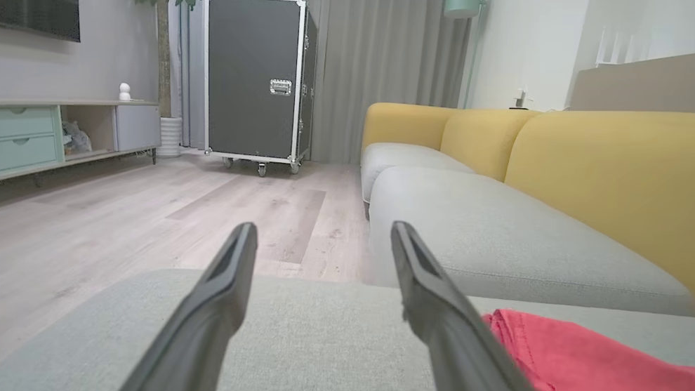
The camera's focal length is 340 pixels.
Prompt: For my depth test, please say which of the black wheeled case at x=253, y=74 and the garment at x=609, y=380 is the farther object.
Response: The black wheeled case

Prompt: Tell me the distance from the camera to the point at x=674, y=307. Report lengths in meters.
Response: Roughly 0.64 metres

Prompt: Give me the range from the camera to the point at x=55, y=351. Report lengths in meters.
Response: Roughly 0.28 metres

